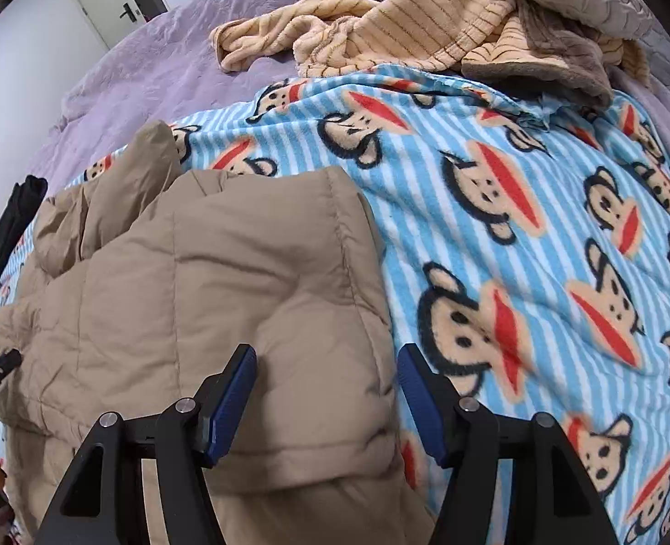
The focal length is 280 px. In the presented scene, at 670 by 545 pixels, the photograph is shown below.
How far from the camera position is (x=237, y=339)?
0.125 m

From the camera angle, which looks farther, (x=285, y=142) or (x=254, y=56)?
(x=254, y=56)

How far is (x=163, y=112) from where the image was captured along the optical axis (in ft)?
1.114

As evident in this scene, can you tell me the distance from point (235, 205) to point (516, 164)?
0.191 meters

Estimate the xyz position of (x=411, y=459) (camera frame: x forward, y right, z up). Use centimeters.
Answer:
(12.2, 4.2, -9.9)

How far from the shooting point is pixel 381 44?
10.31 inches

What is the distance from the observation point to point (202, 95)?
1.103 feet

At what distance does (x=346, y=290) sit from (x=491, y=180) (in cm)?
12.5

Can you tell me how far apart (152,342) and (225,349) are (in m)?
0.046

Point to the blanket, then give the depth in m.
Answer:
(539,241), 0.140 m

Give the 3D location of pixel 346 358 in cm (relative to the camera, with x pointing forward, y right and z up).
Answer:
(12.0, 0.5, -3.8)

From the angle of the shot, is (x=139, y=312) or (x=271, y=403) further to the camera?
(x=139, y=312)

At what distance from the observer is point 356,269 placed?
0.447 ft

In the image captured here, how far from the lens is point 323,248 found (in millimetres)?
144

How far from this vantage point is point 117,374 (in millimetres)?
117

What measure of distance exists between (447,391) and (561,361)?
93 mm

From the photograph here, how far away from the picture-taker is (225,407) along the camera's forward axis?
7.5 cm

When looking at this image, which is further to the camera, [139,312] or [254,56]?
[254,56]
